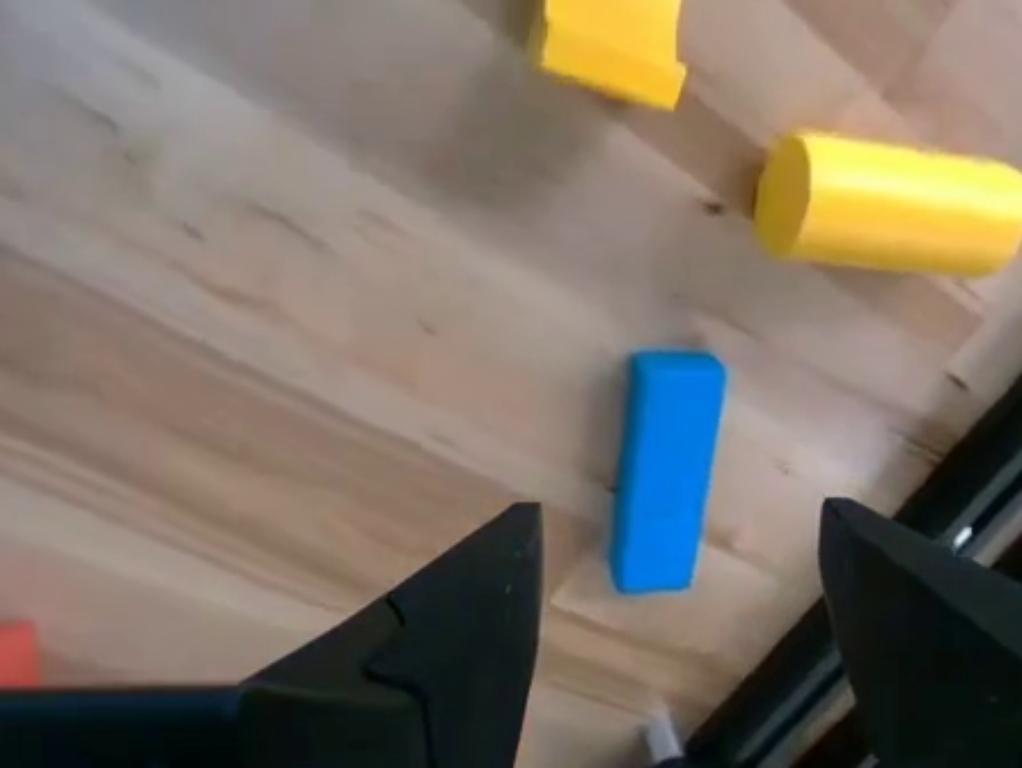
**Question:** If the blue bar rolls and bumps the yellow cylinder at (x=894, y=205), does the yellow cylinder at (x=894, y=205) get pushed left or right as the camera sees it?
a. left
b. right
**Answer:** b

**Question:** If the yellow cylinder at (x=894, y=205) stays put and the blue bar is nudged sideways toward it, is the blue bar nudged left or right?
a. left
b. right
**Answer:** b

